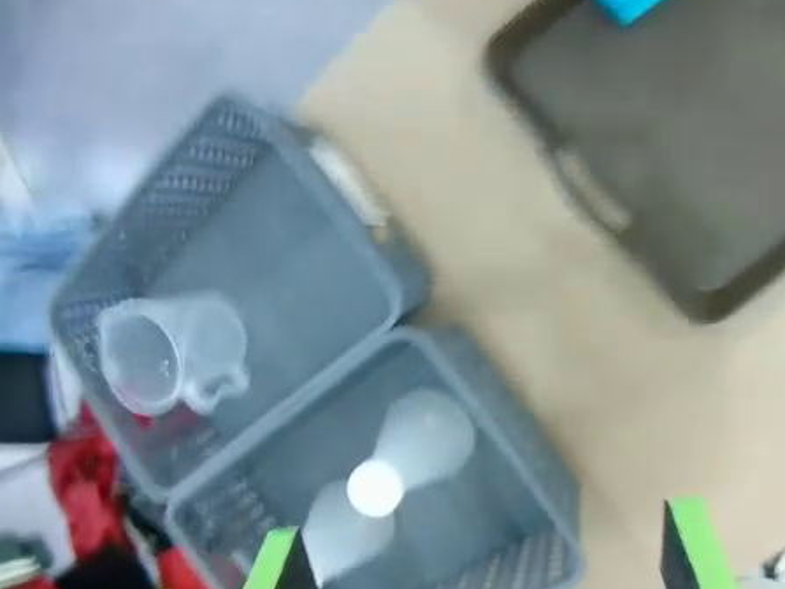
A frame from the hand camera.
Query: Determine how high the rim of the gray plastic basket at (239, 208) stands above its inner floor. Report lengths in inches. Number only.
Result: 5
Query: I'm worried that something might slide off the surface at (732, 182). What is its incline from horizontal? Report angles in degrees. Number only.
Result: 0
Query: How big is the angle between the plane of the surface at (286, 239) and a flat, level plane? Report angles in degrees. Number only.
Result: 1
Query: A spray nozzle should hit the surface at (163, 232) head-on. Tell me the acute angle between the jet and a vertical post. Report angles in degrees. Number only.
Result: 87
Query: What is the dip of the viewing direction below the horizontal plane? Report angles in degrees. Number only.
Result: 69
